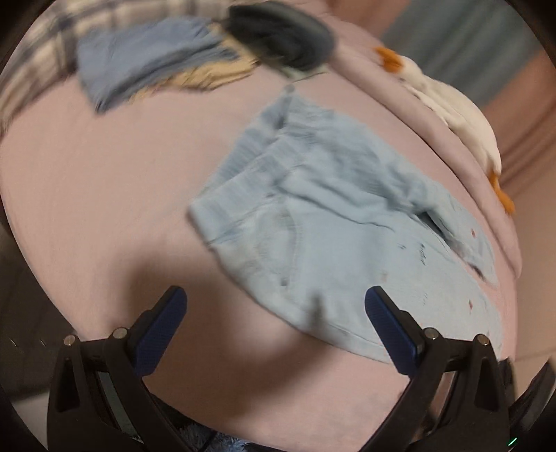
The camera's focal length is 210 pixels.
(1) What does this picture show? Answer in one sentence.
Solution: A gripper is held over a pink surface, with a light blue piece of cloth lying in front of it and more fabric items further back.
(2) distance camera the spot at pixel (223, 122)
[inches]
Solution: around 8.1 inches
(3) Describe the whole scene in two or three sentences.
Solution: A light blue garment or cloth lies partly folded on a pink fabric surface, with two dark gripper fingers in the foreground. Behind it are a folded grey-blue cloth, some yellowish fabric, a dark rounded item and plaid fabric. A cream-coloured item with orange parts sits near the right edge.
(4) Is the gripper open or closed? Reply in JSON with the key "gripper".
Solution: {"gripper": "open"}
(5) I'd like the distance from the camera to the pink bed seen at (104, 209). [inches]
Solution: around 4.8 inches
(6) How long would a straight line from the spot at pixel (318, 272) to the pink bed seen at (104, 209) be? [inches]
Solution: around 6.9 inches
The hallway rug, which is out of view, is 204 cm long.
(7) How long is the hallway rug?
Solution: The hallway rug is 204 cm long.
